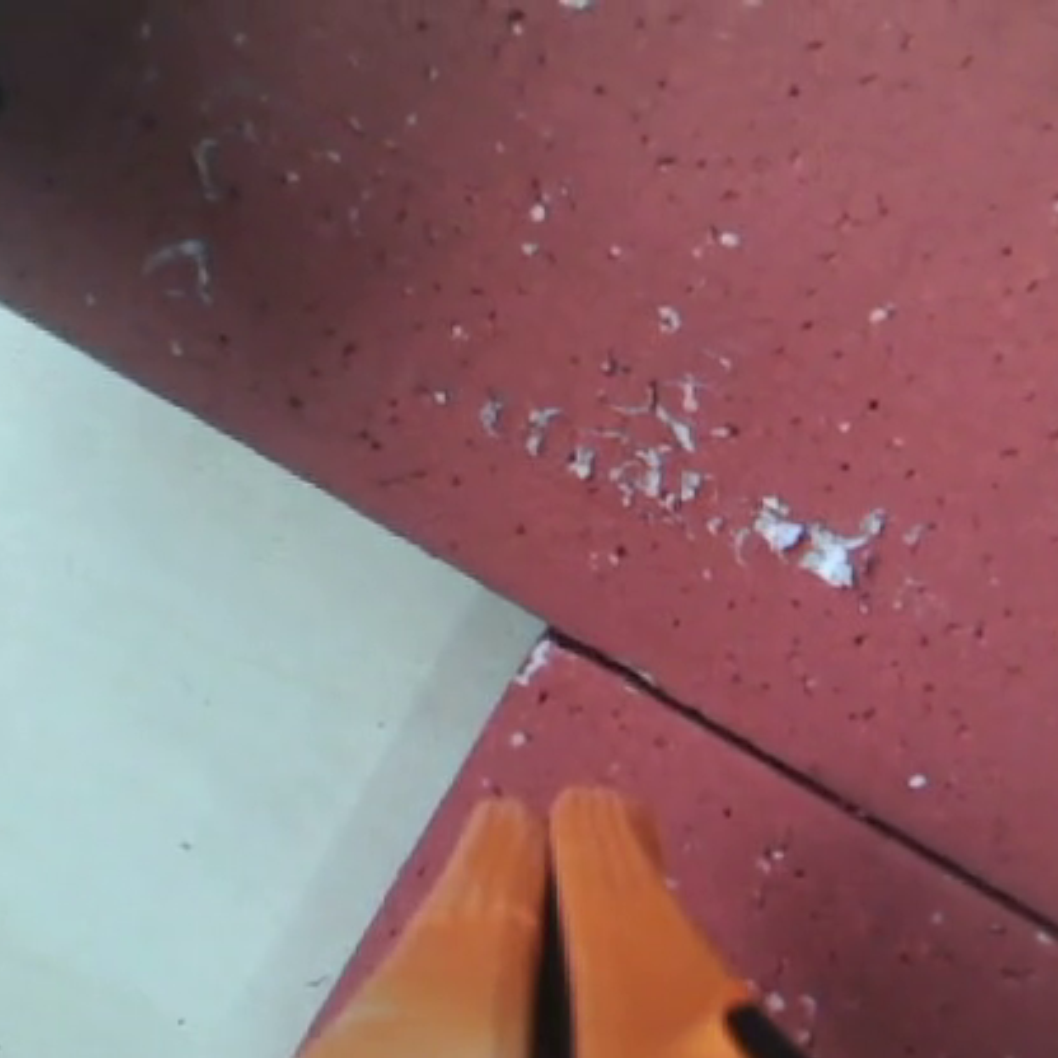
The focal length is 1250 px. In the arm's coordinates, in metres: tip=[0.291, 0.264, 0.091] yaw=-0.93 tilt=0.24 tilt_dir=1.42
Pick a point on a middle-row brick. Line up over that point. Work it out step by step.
Middle-row brick: at (896, 334)
Going straight down, the gripper lands at: (617, 724)
Error right in the picture ≈ 0.034 m
Error up in the picture ≈ 0.052 m
Picture right, in the arm's axes = (cos(yaw), sin(yaw)) = (cos(-0.93), sin(-0.93)) = (0.598, -0.802)
Picture up, in the arm's axes = (-sin(yaw), cos(yaw)) = (0.802, 0.598)
Move = error right · picture right + error up · picture up = 0.034 · (0.598, -0.802) + 0.052 · (0.802, 0.598) = (0.062, 0.004) m
Target = tip + move = (0.291, 0.264) + (0.062, 0.004) = (0.353, 0.268) m
Distance to move = √(0.062² + 0.004²) = 0.062 m
Lined up before moving (within 0.02 m)? 0.062 ≥ 0.02, so no
